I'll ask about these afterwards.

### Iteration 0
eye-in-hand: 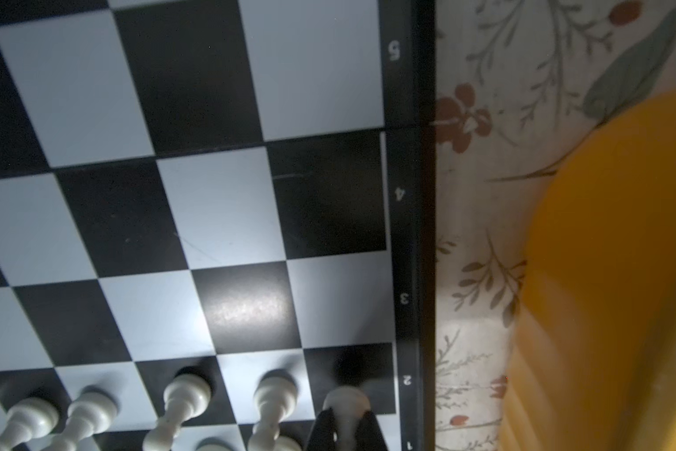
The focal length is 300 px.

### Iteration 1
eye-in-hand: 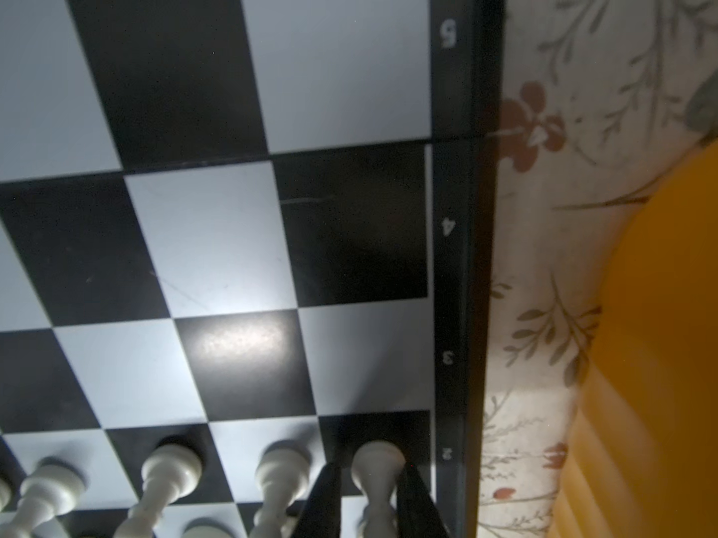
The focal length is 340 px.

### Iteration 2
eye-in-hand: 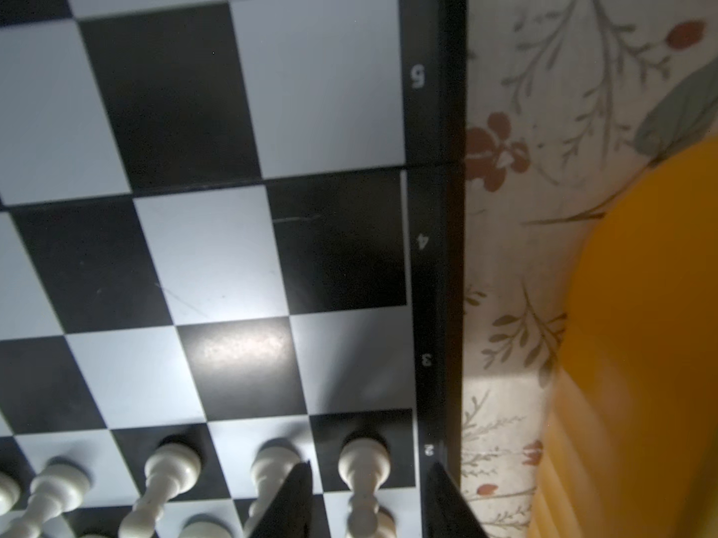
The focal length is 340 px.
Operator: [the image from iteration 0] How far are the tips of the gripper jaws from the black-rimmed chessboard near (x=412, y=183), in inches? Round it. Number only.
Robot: 3
